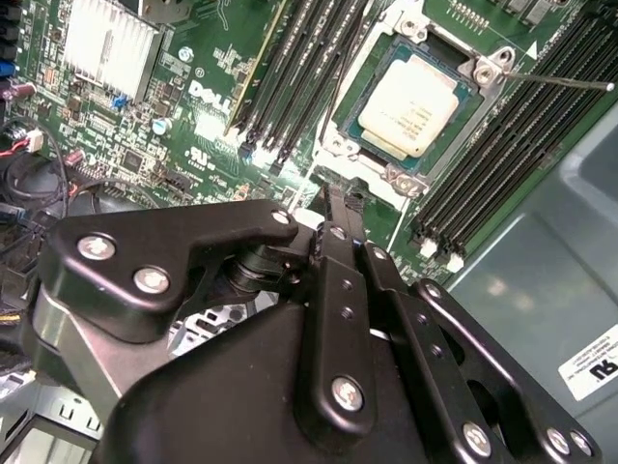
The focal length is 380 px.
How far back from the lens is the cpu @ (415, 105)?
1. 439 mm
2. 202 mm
2
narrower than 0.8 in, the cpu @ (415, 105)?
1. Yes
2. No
2
